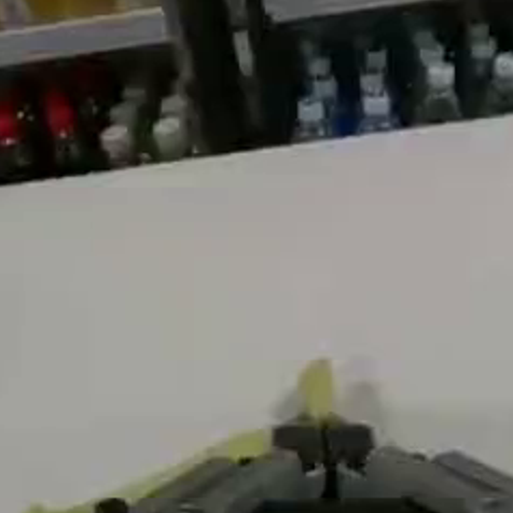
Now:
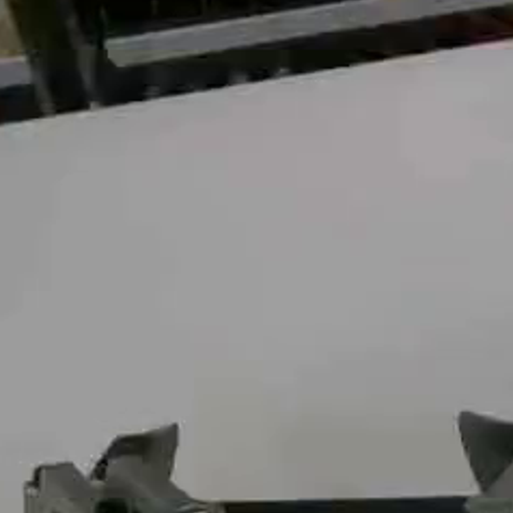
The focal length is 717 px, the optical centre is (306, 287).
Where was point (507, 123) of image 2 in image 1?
out of view
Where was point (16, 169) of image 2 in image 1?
[168, 271]
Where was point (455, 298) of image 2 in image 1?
out of view
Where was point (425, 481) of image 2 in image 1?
out of view
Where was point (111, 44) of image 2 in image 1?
out of view
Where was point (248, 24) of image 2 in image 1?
out of view
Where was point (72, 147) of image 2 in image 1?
[261, 227]
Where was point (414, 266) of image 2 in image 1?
out of view
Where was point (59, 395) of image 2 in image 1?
out of view
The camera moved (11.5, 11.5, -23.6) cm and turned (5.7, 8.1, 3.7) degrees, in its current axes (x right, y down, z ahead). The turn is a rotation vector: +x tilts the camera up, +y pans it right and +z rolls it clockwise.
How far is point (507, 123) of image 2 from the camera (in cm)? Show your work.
Same point in image 1: out of view, so can't triangulate
Depth ≈ 50.6 cm
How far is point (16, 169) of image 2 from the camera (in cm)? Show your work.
Same point in image 1: (168, 271)
Lens distortion: small
With the camera's turn undone = (168, 271) rotated by (-5.7, -8.1, -3.7) degrees = (60, 356)
Shift in y = 356 - 169 = 187 px
Pixels from centre = 356 - 287 = 69 px
Depth = (focal length · move down - pixels from centre · move ahead) / shift = (717 · 11.5 - 69 · (-23.6)) / 187 = (8245.5 - (-1628.4)) / 187 = 9873.9 / 187 = 52.8 cm
